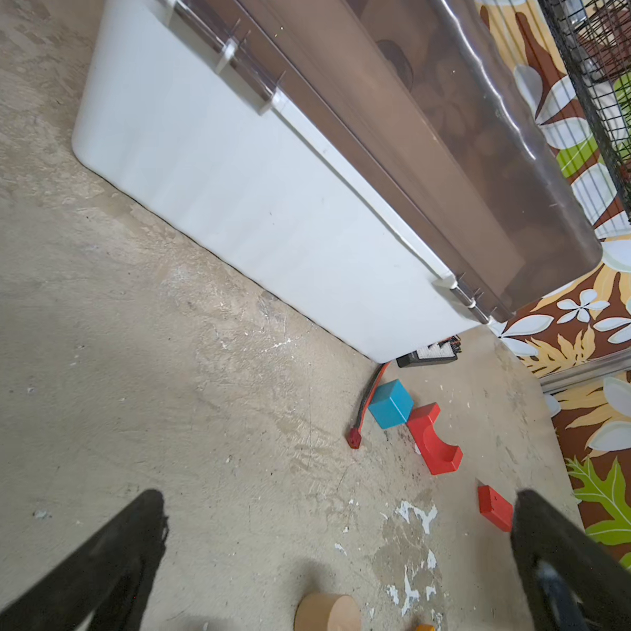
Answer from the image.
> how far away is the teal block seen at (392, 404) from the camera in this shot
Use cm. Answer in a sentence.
Looking through the camera, the teal block seen at (392, 404) is about 33.3 centimeters away.
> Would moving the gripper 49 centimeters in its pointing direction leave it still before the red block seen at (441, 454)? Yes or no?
No.
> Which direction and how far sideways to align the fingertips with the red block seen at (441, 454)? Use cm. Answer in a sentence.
With respect to the gripper tips, the lateral displacement of the red block seen at (441, 454) is 11.3 centimeters to the right.
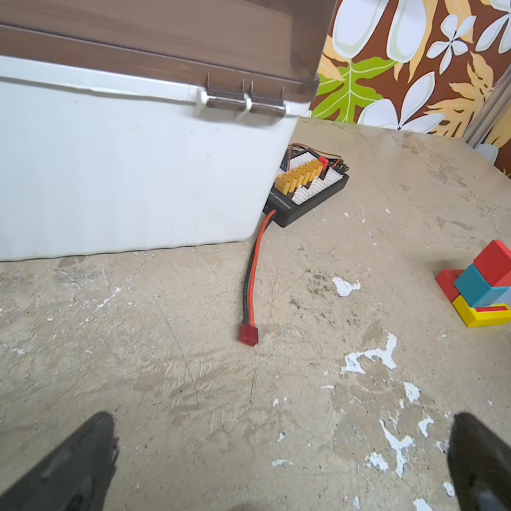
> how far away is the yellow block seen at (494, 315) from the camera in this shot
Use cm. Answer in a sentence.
Looking through the camera, the yellow block seen at (494, 315) is about 33.7 centimeters away.
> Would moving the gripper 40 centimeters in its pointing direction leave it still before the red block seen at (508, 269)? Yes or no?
No.
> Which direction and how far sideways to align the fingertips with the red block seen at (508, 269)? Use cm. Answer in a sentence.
With respect to the gripper tips, the lateral displacement of the red block seen at (508, 269) is 20.4 centimeters to the right.
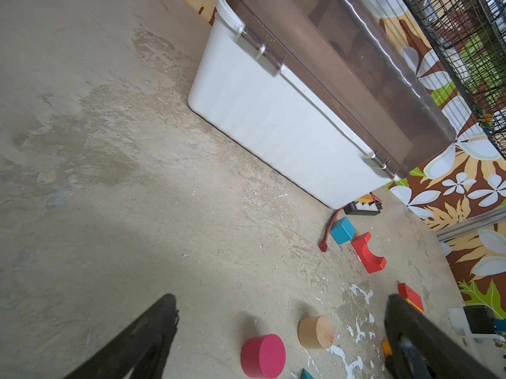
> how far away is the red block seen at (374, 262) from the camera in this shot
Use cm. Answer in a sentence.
Looking through the camera, the red block seen at (374, 262) is about 39.2 centimeters away.
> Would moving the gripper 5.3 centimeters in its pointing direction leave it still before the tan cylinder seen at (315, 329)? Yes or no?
Yes.
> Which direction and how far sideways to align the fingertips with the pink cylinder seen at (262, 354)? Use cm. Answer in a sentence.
With respect to the gripper tips, the lateral displacement of the pink cylinder seen at (262, 354) is 1.5 centimeters to the left.
